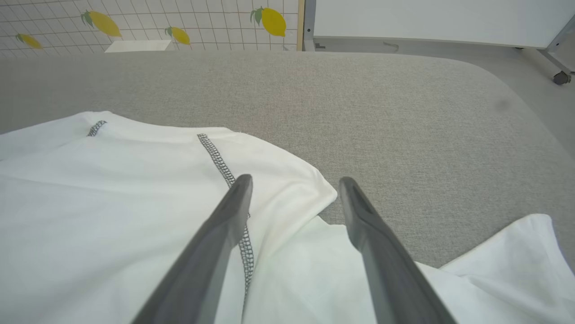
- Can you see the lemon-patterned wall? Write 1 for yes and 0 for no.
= 1
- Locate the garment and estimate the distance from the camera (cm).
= (112, 202), 16.4 cm
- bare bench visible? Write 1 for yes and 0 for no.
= 0
